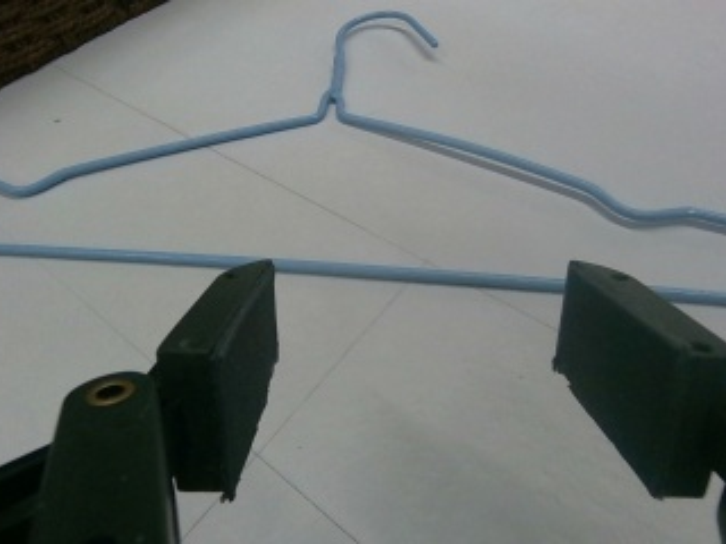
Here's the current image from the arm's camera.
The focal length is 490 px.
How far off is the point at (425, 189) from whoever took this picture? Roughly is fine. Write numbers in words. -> Two hundred seventeen millimetres.
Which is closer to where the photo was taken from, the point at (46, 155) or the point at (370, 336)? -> The point at (370, 336).
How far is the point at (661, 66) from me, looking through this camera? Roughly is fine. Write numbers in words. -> Two hundred fifty-eight millimetres.
